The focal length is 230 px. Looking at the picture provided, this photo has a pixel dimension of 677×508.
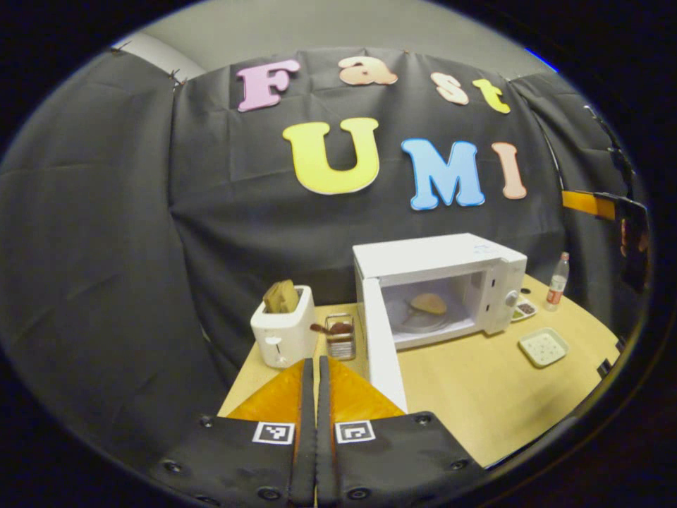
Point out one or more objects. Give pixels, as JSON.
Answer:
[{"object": "table", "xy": [484, 395]}]

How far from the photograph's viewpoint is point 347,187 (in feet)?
2.49

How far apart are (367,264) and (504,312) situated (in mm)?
439

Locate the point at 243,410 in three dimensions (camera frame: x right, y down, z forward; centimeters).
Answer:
(-4.0, 8.0, 7.0)

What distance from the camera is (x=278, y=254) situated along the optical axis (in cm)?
77.7

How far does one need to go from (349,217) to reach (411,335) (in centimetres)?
48.4

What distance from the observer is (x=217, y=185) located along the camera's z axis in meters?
0.71

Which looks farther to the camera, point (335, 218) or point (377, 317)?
point (335, 218)

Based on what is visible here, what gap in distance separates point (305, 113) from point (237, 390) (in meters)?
1.05

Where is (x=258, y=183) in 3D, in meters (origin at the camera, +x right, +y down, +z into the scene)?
(-0.278, -0.288, 0.727)

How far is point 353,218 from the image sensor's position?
78.5 centimetres

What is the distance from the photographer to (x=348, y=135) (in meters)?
0.74

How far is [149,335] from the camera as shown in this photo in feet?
1.61

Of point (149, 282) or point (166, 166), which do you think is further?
point (166, 166)

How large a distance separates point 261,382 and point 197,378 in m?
0.47

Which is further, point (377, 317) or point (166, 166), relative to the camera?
point (166, 166)

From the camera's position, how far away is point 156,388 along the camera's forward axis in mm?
439

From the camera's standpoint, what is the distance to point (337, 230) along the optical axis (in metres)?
0.78
